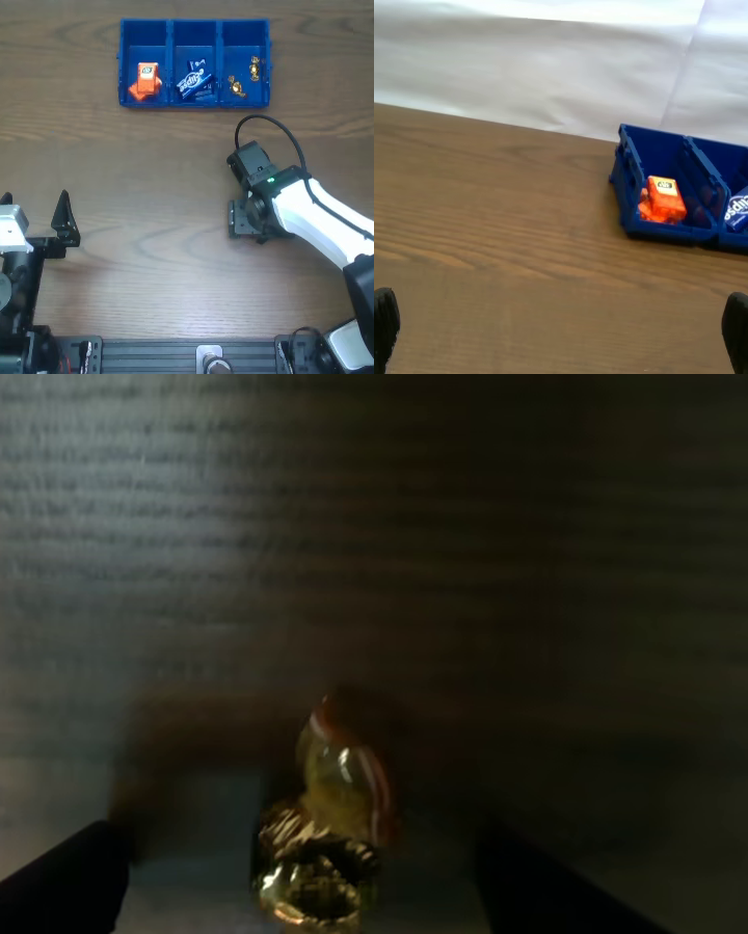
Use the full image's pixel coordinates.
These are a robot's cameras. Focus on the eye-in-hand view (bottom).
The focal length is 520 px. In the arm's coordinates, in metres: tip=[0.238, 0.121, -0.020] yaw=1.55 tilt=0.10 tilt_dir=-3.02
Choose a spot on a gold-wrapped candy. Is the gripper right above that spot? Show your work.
Gold-wrapped candy: at (331, 821)
Where the gripper would land: (309, 826)
Gap right in the picture: about 0.003 m
Gap up in the picture: about 0.012 m
Picture right, in the arm's axes = (cos(yaw), sin(yaw)) = (cos(1.55), sin(1.55)) = (0.021, 1.000)
Picture up, in the arm's axes = (-sin(yaw), cos(yaw)) = (-1.000, 0.021)
Move = gap right * picture right + gap up * picture up = 0.003 * (0.021, 1.000) + 0.012 * (-1.000, 0.021) = (-0.012, 0.003) m
Target = tip + move = (0.238, 0.121) + (-0.012, 0.003) = (0.226, 0.124) m
Distance to move = sqrt((-0.012)^2 + 0.003^2) = 0.012 m
Lined up (within 0.02 m)? 0.012 < 0.02, so yes
